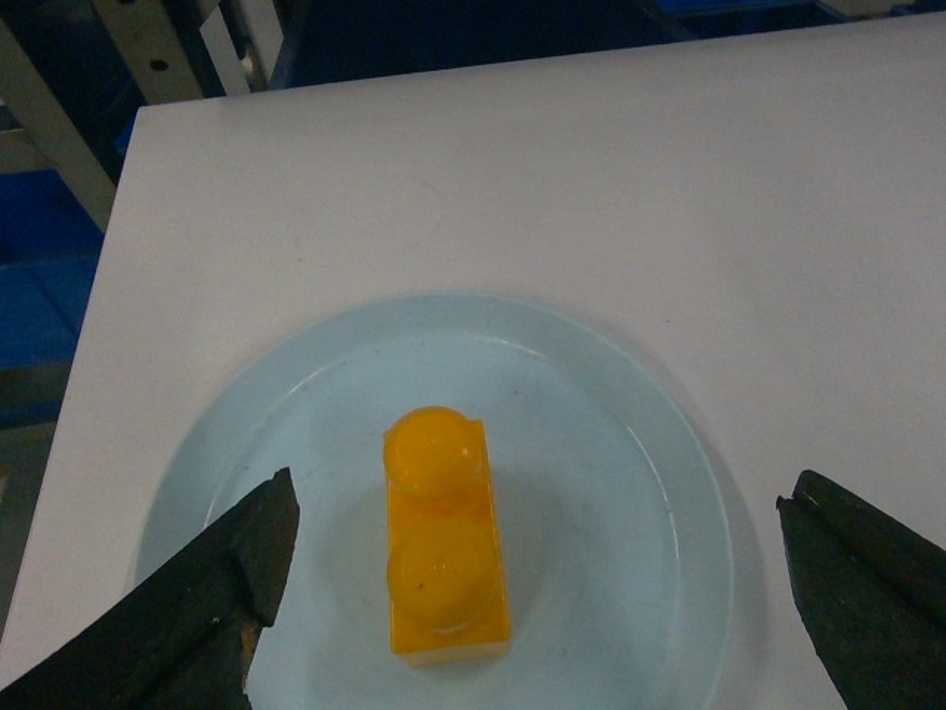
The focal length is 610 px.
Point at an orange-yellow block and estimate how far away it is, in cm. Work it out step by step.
Location: (441, 540)
Opposite edges: (389, 540), (497, 529)
Apparent span = sqrt((497 - 389)**2 + (540 - 529)**2) = 109 px
Actual span ~ 2.7 cm
Depth = focal length * actual span / apparent span = 610 * 2.7 / 109 = 15.1 cm
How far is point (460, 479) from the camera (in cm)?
15.3
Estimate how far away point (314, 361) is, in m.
0.232
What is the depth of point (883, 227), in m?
0.280
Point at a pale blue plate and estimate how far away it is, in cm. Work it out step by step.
Location: (636, 445)
Opposite edges: (154, 502), (720, 502)
Apparent span = 720 - 154 = 566 px
Actual span ~ 18.4 cm
Depth = focal length * actual span / apparent span = 610 * 18.4 / 566 = 19.8 cm
